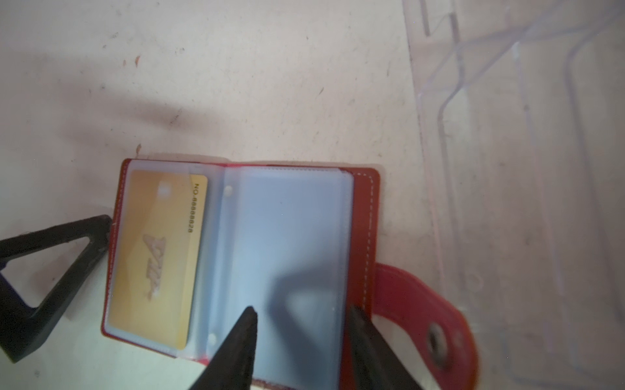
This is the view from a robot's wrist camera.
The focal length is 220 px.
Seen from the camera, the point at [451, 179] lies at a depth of 9.7 cm.
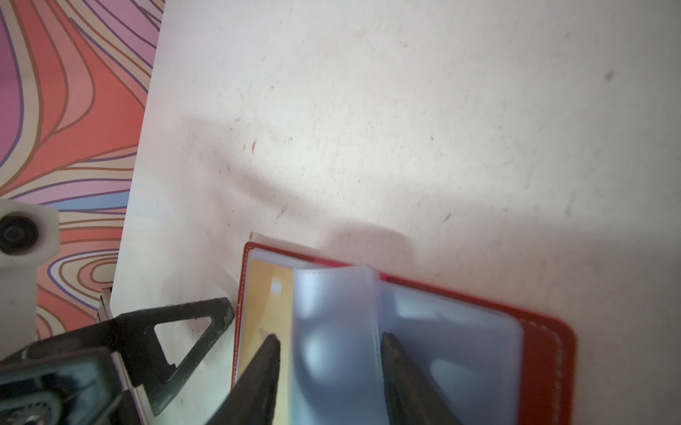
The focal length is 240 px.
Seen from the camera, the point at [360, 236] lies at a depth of 11.5 cm.
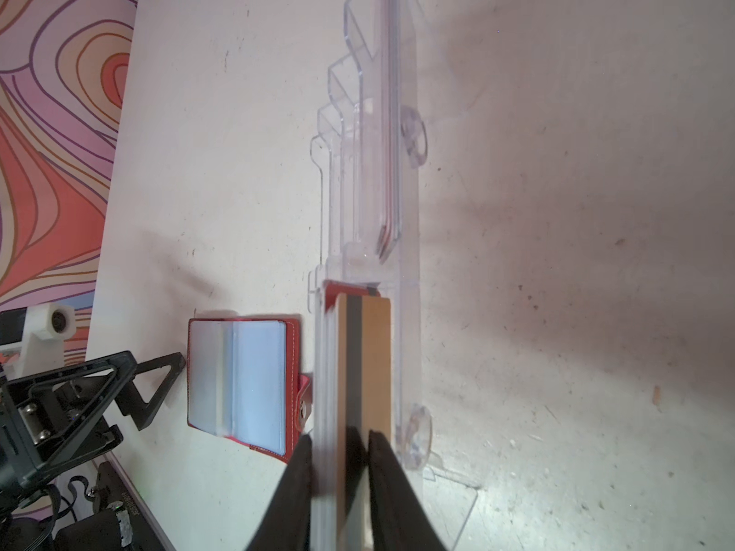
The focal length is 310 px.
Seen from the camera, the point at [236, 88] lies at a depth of 31.0 cm.
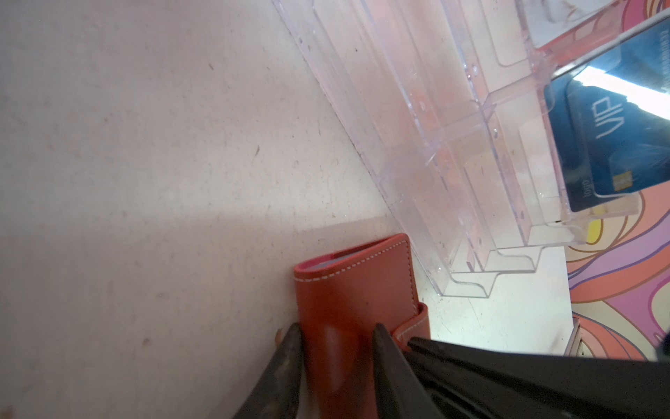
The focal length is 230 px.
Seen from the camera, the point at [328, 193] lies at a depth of 11.3 cm.
